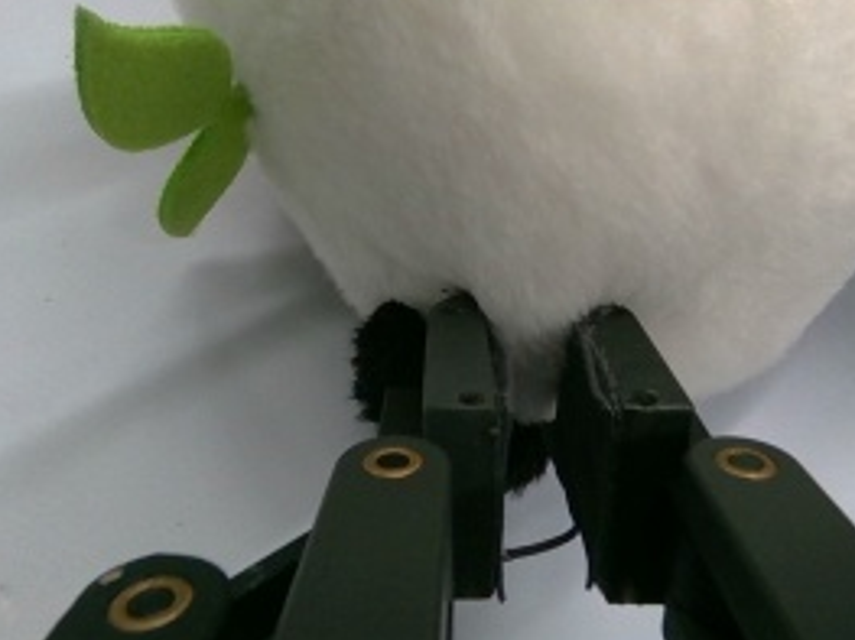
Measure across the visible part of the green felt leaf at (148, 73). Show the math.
Actual size ≈ 1.5 cm
Opposite edges: (136, 147), (157, 28)
Size in the image = √((157 - 136)² + (147 - 28)²) = 121 px
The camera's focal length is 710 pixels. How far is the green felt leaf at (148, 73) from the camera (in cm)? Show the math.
Distance = focal length × actual size / size in the image = 710 × 1.5 / 121 = 8.8 cm
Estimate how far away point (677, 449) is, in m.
0.077
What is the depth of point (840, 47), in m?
0.110
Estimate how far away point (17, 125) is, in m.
0.140
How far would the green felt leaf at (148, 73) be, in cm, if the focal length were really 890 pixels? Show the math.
Distance = focal length × actual size / size in the image = 890 × 1.5 / 121 = 11.0 cm
